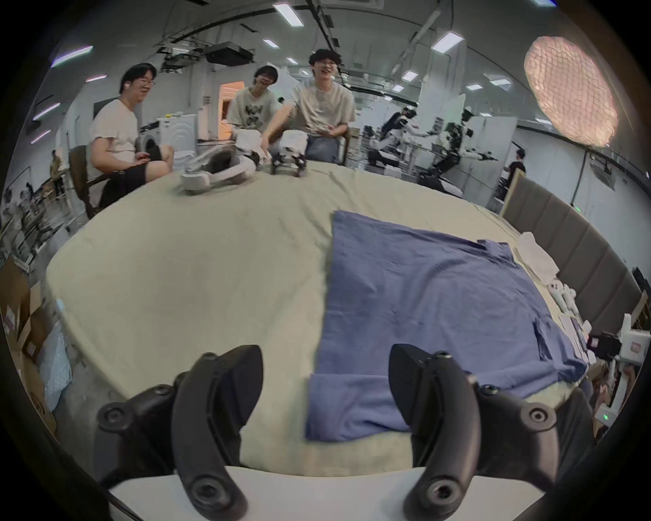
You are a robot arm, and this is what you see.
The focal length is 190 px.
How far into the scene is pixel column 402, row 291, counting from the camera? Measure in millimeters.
approx. 281 mm
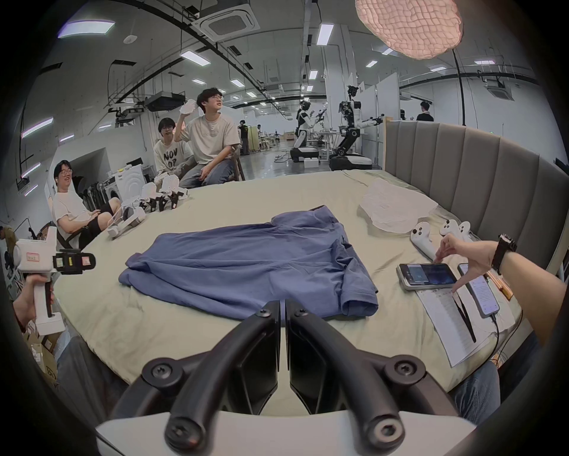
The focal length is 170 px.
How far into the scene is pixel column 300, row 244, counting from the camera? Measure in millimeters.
approx. 421 mm
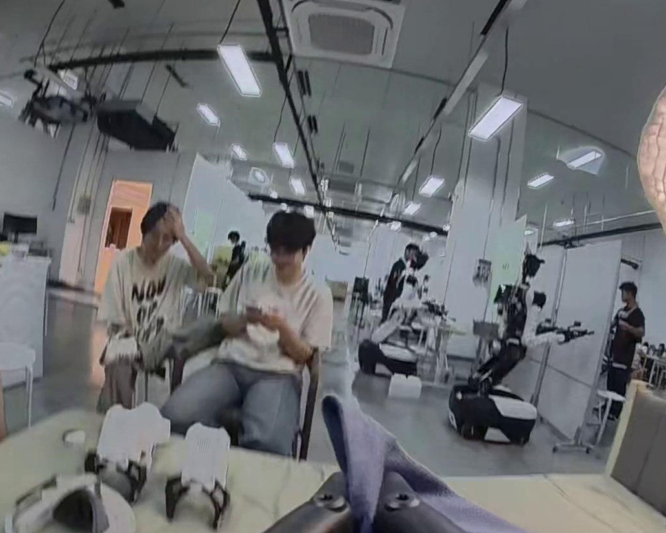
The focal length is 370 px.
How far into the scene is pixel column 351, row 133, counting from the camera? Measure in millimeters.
approx. 7726 mm
